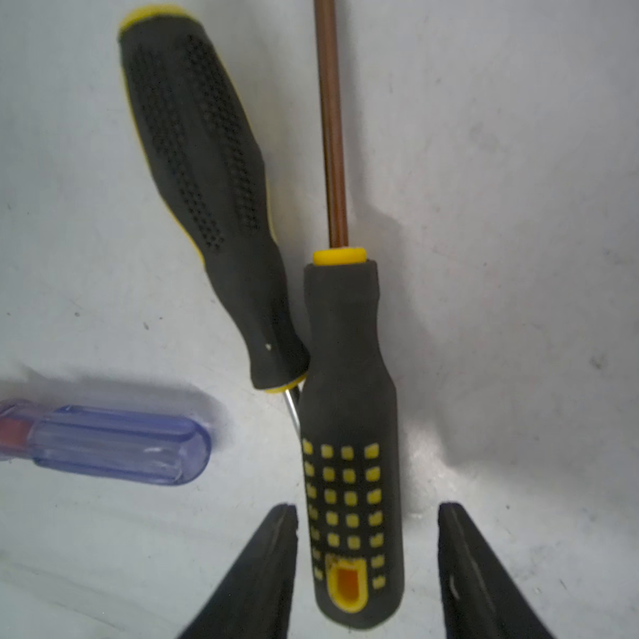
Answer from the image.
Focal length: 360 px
Along the tool axis, the yellow-dotted screwdriver located at (201, 149) sits beyond the tool tip by 2 cm.
To line up with the brown shaft, the gripper must shift left.
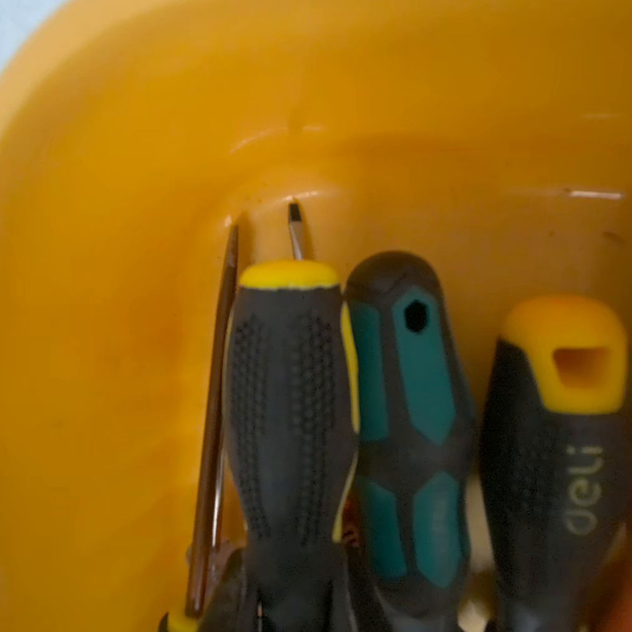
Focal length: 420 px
To line up with the teal screwdriver located at (415, 395), the gripper must shift right.
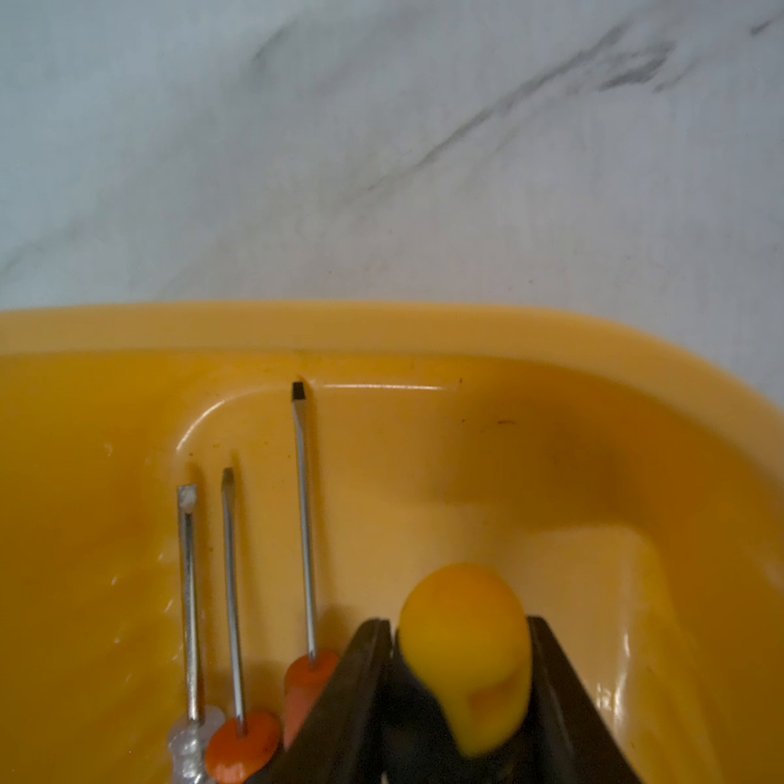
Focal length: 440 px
To line up with the orange screwdriver located at (242, 749), the gripper must shift left.
